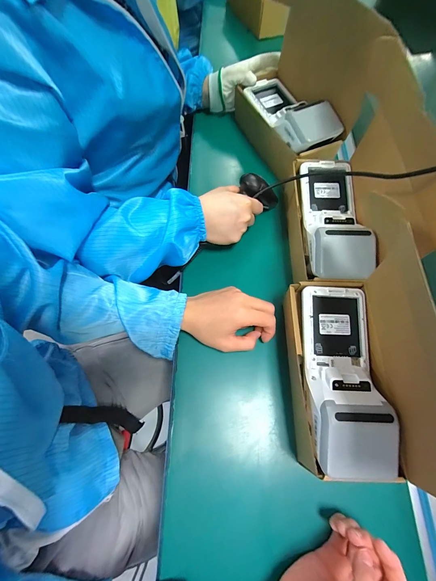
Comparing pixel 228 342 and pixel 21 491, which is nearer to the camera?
pixel 21 491

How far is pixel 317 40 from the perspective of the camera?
431 mm

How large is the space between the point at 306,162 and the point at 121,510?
60.1 cm

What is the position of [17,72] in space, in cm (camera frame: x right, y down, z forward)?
(-18.6, -20.3, 23.9)

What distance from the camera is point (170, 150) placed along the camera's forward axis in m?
0.496

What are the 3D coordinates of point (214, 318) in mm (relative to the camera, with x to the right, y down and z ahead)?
(-5, 36, 335)

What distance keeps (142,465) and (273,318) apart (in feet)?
1.164

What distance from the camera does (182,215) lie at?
1.109 feet

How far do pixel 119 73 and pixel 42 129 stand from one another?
12.8cm

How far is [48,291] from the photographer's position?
29.5 cm

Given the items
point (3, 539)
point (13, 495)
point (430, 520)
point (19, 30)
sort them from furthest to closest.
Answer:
point (430, 520) → point (3, 539) → point (19, 30) → point (13, 495)

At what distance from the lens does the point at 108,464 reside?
1.159 ft

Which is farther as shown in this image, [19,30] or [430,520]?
[430,520]

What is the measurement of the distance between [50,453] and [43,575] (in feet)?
0.440

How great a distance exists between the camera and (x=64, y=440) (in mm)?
330

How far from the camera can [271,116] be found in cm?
46.4

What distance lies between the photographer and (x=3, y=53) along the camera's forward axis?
0.752ft

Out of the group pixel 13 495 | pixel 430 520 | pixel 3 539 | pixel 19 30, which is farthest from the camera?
pixel 430 520

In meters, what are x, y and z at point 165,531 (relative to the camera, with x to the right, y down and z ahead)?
(-0.061, 0.284, 0.302)

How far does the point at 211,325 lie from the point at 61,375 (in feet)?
0.774

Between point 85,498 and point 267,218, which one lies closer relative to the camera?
point 85,498

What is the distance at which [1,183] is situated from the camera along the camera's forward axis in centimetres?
26.2

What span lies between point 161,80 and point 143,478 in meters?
0.632
